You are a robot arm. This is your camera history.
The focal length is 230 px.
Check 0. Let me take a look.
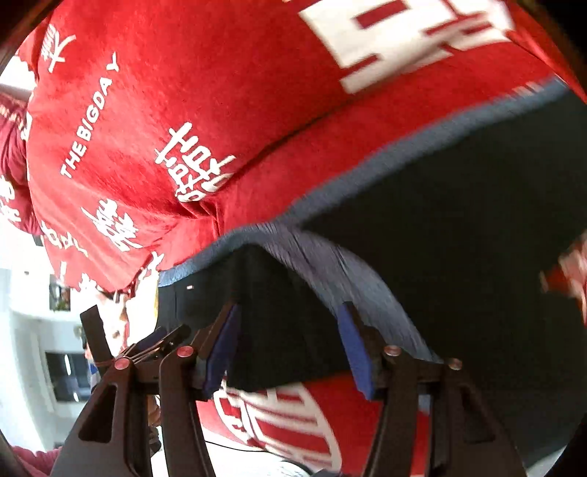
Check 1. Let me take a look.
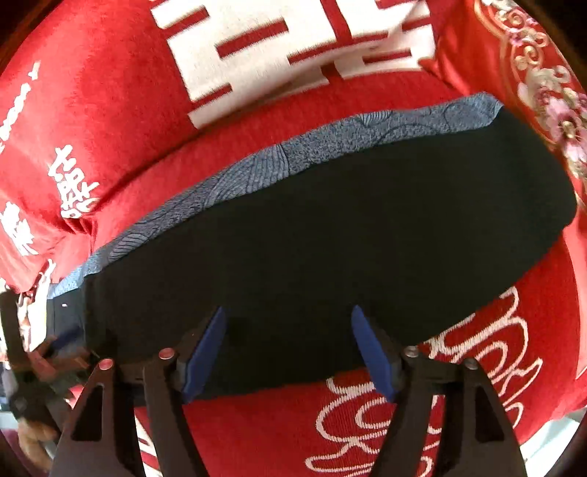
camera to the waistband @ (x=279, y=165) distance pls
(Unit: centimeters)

15.4 cm

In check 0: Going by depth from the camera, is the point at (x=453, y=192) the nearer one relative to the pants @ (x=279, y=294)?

yes

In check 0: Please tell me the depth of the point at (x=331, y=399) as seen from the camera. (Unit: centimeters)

18.8 cm

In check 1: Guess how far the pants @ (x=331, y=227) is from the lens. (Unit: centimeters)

13.6 cm

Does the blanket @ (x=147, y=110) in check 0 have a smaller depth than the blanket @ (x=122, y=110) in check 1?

no

